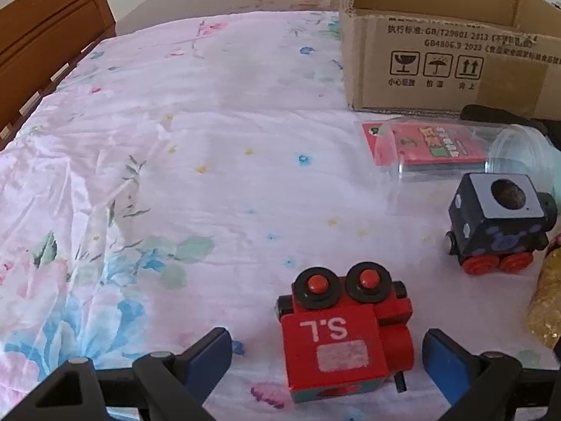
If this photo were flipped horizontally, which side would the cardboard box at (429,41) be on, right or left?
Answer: Left.
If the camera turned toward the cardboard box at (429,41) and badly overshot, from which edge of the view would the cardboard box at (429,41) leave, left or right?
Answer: Left.
